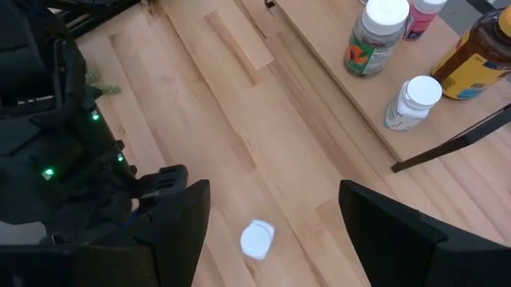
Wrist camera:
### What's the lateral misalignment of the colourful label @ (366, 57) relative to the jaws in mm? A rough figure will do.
right by 146 mm

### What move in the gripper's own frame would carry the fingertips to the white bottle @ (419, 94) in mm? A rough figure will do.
right by 189 mm, then up by 3 mm, then forward by 216 mm

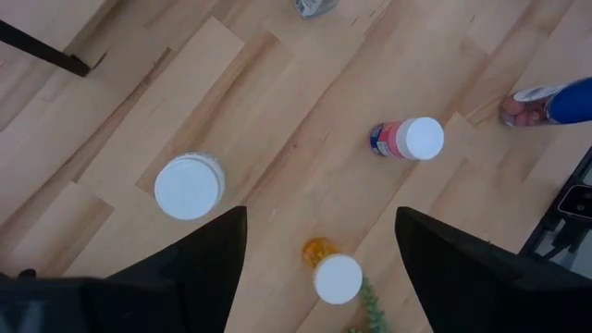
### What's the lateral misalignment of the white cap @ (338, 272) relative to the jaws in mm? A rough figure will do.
right by 26 mm

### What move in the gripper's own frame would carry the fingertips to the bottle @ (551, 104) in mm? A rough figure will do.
right by 252 mm, then up by 13 mm, then forward by 215 mm

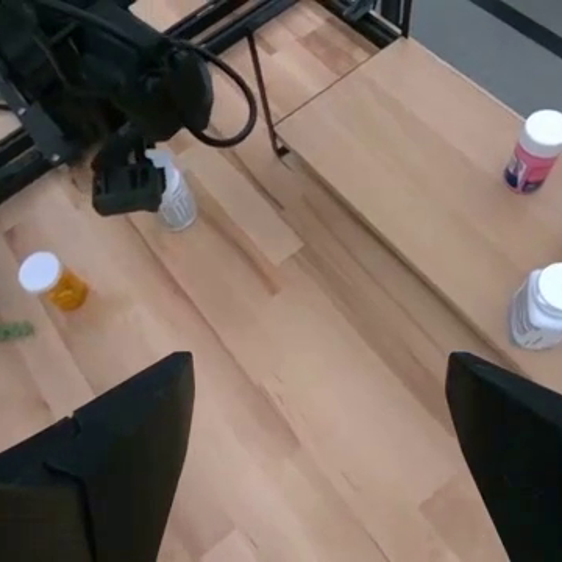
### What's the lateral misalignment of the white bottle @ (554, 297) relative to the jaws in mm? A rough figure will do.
right by 190 mm

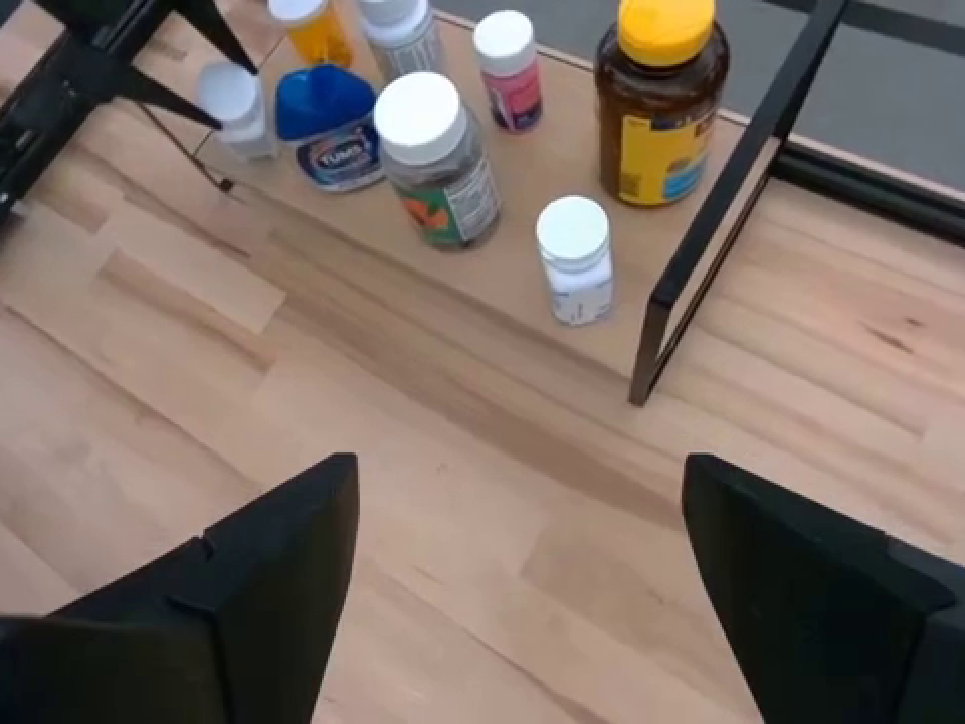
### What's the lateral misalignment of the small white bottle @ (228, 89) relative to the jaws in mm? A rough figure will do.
left by 170 mm

